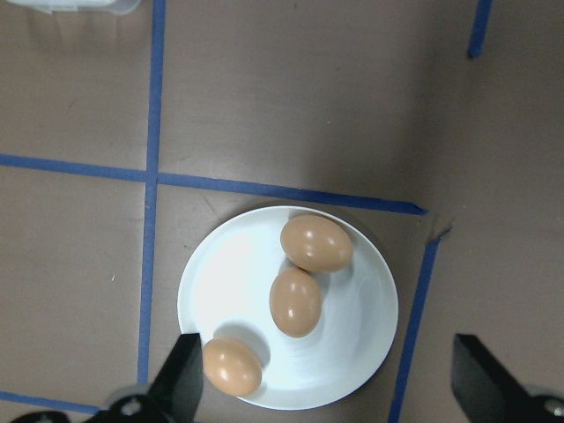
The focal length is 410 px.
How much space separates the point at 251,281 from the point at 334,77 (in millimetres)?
177

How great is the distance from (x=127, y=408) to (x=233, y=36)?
0.276 metres

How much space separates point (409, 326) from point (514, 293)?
0.090 meters

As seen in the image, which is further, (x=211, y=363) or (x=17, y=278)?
(x=17, y=278)

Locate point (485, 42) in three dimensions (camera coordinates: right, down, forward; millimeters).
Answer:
(146, -124, 298)

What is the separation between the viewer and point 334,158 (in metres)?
0.323

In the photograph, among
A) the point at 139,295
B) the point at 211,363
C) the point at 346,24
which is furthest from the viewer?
the point at 139,295

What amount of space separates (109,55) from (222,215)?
0.152 meters

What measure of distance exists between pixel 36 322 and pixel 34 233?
0.282ft

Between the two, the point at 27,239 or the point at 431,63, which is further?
the point at 27,239

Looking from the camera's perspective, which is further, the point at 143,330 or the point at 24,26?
the point at 143,330

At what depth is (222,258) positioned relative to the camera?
0.340m

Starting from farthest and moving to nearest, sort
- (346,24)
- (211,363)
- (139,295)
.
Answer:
1. (139,295)
2. (211,363)
3. (346,24)

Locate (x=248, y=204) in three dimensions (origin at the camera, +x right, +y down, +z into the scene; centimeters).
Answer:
(-3.1, -0.7, 33.6)

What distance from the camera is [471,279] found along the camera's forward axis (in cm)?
33.8

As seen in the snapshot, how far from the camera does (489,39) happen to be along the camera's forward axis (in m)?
0.297

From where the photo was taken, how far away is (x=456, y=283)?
0.339m

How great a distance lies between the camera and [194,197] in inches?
13.31

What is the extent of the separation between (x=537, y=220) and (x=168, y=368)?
1.030ft

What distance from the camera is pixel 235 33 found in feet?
1.009

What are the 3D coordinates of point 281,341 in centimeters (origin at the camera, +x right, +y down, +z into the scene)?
(-0.4, 11.3, 35.6)

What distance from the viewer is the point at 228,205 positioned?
33.8cm

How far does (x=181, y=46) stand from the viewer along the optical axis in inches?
12.29
